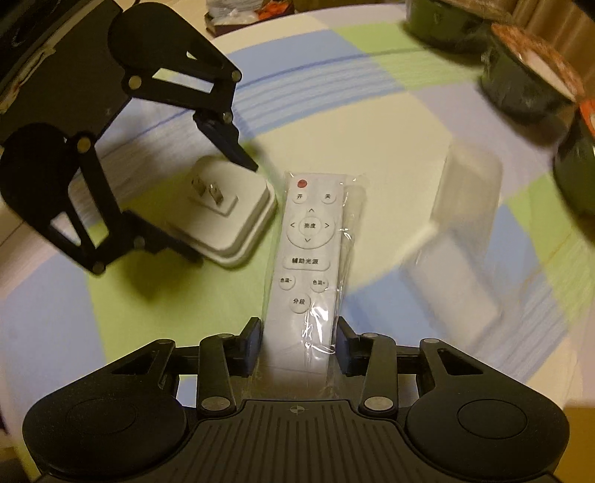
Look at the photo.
the point at [334, 50] distance from viewpoint: 241 millimeters
sensor-to-point at [389, 65] distance: 234 millimeters
the point at [215, 169] distance to camera: 159 millimeters
the point at [493, 155] camera range: 199 millimeters
